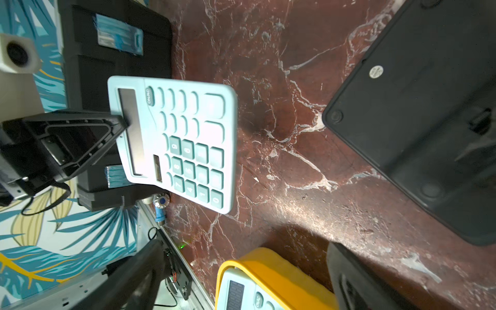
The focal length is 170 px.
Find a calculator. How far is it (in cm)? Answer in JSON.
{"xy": [176, 144], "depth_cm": 17.6}
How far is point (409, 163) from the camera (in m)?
0.124
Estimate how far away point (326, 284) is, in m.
0.203
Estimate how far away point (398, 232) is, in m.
0.155
